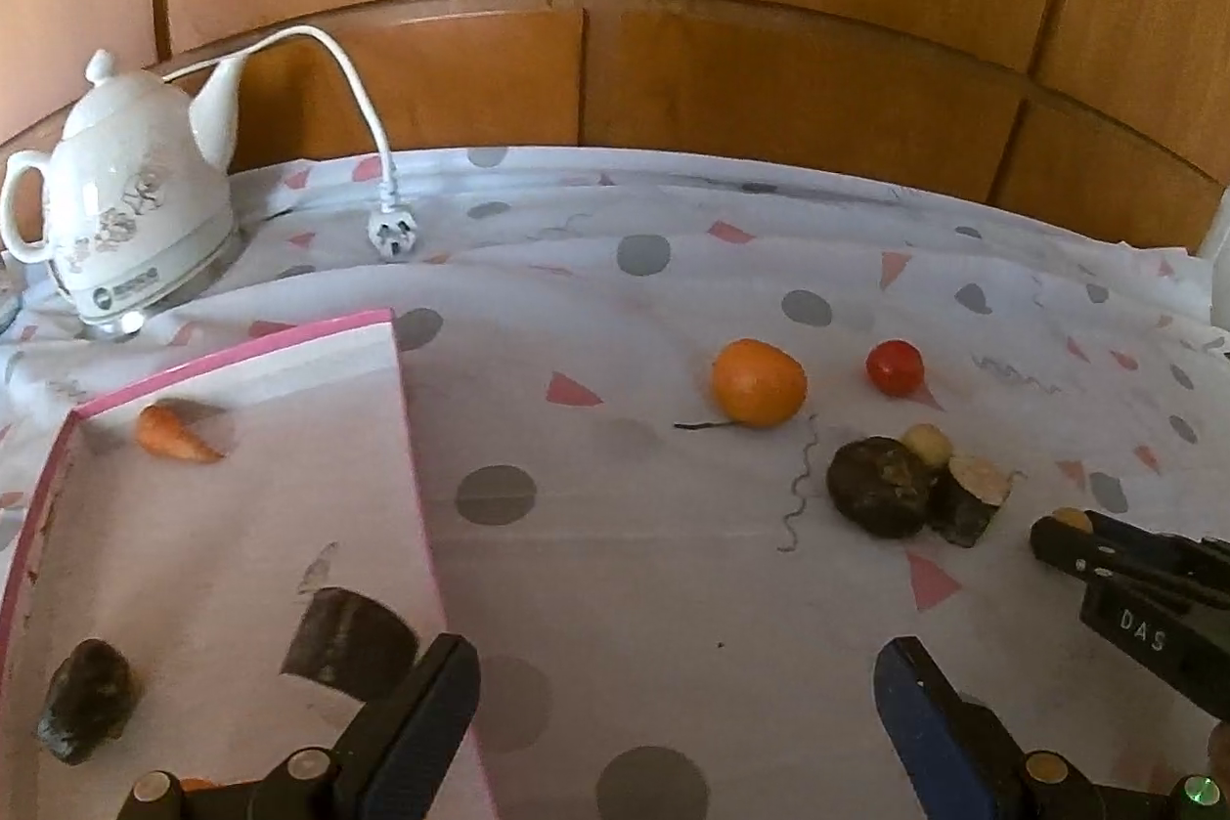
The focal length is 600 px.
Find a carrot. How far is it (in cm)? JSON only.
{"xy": [161, 432], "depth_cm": 19.5}
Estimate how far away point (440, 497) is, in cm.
20.9
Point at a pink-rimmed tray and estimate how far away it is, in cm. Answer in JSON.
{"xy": [194, 569], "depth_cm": 16.8}
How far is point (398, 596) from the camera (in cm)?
17.7
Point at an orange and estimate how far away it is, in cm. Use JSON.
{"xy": [759, 383], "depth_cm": 24.2}
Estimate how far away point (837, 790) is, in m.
0.154
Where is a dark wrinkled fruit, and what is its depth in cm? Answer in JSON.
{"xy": [878, 485], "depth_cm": 21.7}
